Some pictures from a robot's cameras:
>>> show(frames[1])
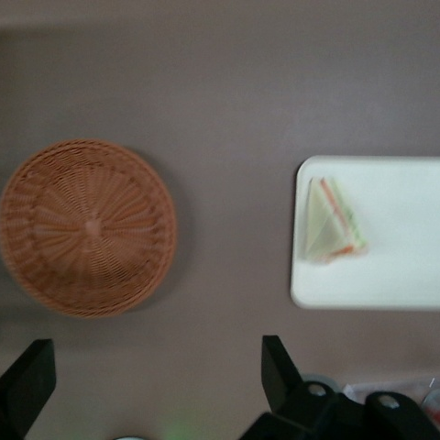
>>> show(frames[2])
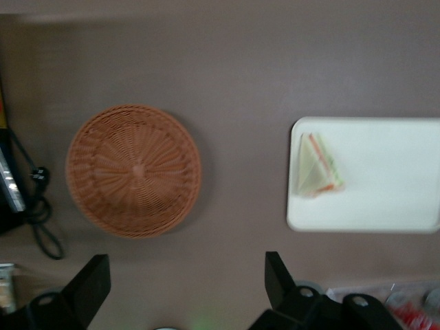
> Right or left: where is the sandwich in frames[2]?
Right.
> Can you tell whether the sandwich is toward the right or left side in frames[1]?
Right.
